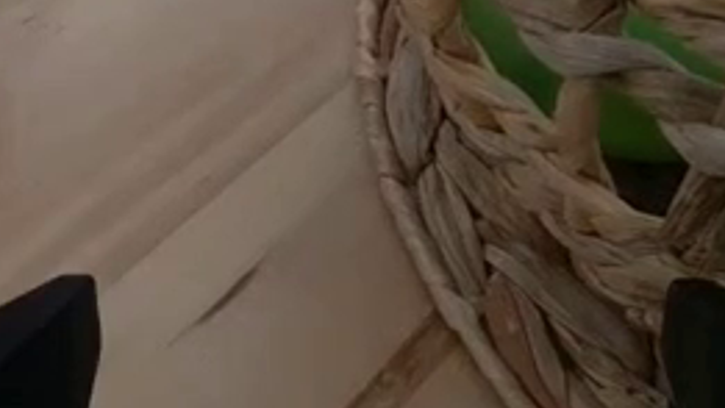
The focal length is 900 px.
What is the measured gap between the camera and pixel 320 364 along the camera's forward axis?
189mm

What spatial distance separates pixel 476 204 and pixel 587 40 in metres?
0.09

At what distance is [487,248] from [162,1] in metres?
0.12

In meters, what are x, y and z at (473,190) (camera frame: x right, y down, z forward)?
(0.026, -0.003, 0.216)

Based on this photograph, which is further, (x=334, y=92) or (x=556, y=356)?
(x=334, y=92)

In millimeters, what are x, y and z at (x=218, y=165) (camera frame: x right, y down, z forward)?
(-36, -10, 220)

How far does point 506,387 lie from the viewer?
186 mm

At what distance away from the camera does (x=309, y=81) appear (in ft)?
0.79

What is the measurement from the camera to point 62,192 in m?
0.21

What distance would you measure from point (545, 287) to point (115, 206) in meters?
0.10

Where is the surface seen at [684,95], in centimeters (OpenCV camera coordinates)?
(4.3, -1.5, 12.1)

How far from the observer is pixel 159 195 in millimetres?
213

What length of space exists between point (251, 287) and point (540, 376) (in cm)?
6.4

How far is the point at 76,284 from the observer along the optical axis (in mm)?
101

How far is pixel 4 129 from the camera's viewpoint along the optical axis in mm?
221

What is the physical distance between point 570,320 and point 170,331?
0.09 m

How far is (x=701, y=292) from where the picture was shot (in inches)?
4.11

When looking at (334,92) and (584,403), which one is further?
(334,92)

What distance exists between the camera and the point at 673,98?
0.12 m
